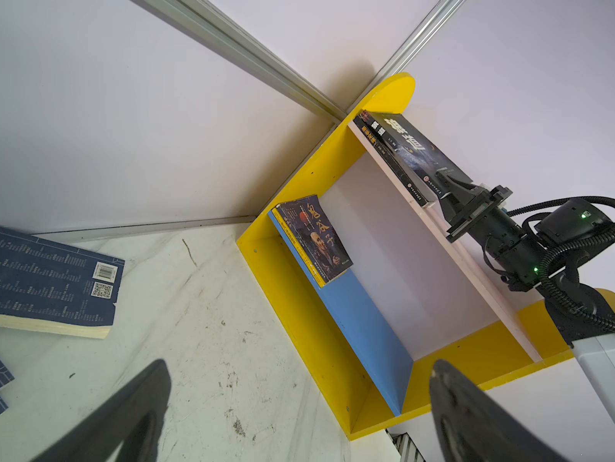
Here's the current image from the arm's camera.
Looking through the camera, the black book at pixel (392, 164) is about 48.8 cm away.
Comparing the spot at (326, 68) and the spot at (367, 180), the more distant object is the spot at (367, 180).
Measured from the camera, the spot at (198, 262) sits behind the spot at (474, 280) by 13.5 cm.
The depth of the spot at (110, 101) is 32.2 cm.
The distance of the black book at pixel (392, 164) from the spot at (367, 180) is about 22.4 cm.
